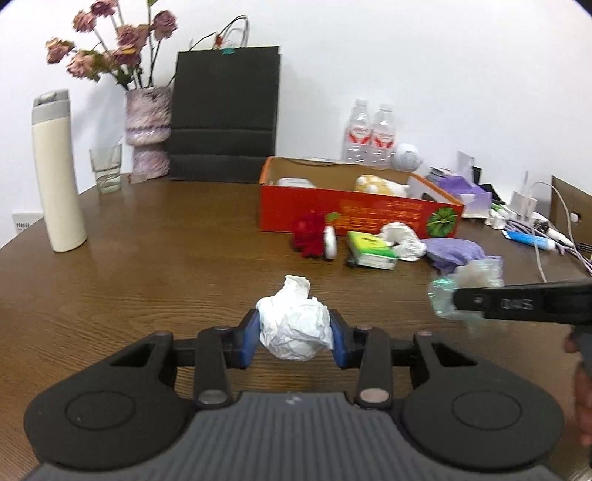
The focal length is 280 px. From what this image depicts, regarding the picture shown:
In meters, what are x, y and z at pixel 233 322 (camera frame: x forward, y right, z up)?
(0.234, -0.054, -0.066)

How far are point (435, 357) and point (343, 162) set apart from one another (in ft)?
1.78

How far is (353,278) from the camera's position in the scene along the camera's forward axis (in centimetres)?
31.1

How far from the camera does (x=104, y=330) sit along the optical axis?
7.84 inches

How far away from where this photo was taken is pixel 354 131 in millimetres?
631

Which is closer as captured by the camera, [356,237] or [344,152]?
[356,237]

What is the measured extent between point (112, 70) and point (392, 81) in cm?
72.3

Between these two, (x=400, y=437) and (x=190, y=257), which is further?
(x=190, y=257)

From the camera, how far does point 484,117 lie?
2.067ft

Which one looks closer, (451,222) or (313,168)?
(451,222)

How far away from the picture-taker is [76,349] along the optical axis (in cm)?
17.2

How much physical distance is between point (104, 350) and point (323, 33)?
775mm

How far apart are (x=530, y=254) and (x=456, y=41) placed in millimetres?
621

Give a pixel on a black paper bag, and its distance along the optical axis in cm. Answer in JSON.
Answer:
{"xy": [226, 115], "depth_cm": 55.7}

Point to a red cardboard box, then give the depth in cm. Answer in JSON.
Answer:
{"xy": [333, 211], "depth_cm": 38.3}

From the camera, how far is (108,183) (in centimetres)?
52.5

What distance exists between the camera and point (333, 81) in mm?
618

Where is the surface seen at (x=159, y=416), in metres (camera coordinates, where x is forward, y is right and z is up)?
(0.047, -0.030, -0.037)

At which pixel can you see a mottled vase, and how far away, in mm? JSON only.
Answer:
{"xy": [148, 137], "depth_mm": 565}

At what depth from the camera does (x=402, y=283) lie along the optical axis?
0.31 m

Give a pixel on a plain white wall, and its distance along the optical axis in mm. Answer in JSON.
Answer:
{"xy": [407, 74], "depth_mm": 595}
